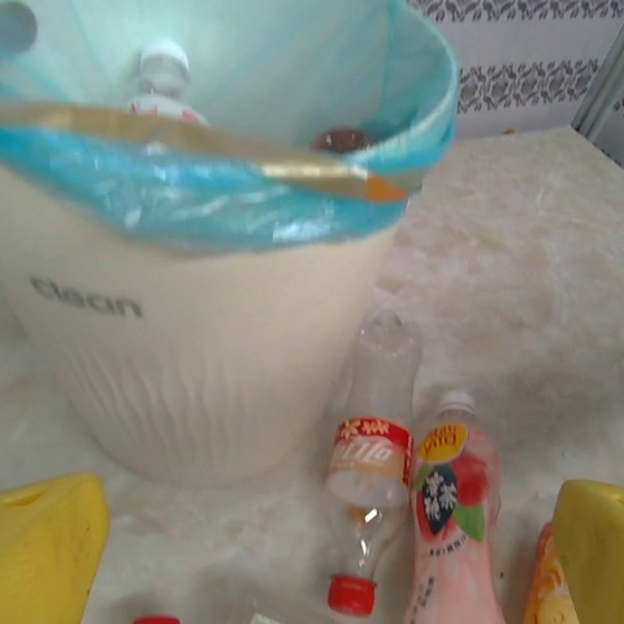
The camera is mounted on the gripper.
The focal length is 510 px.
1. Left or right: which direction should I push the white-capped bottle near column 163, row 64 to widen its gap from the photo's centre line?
left
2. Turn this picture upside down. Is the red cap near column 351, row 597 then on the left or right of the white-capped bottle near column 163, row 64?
left
